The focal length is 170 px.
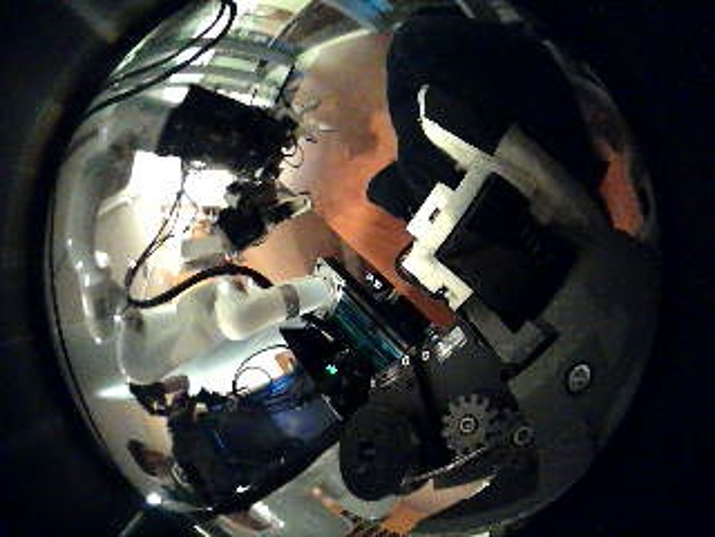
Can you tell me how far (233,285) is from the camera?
0.352m

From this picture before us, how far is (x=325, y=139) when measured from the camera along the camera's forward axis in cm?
39.1

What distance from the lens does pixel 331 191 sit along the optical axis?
399mm

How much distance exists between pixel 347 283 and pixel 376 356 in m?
0.228

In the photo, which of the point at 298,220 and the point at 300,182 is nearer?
the point at 300,182

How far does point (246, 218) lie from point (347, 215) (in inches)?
8.93

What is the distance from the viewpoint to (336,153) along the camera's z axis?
1.218 ft

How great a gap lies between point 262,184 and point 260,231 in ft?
0.208

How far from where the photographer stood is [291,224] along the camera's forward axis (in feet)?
6.522

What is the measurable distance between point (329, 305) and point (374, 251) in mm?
265

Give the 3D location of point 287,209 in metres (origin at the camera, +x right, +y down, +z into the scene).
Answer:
(-0.093, -0.079, 0.227)

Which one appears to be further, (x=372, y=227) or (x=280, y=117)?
(x=372, y=227)

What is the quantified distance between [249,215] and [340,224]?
0.227 meters

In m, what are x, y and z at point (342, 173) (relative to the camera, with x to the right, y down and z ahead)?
(-0.021, -0.212, 0.366)

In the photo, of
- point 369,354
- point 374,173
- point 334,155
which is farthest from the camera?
point 369,354

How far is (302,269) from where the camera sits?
76.40 inches

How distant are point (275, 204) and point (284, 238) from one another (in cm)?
209.3

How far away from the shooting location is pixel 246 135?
5.27 inches

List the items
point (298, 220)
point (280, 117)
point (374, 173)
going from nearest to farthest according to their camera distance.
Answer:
point (280, 117) < point (374, 173) < point (298, 220)

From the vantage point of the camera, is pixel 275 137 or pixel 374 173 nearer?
pixel 275 137

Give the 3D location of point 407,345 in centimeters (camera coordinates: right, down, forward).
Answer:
(13.5, 19.7, 37.3)

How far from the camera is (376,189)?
28.5cm

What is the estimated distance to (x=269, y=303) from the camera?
37.6 centimetres
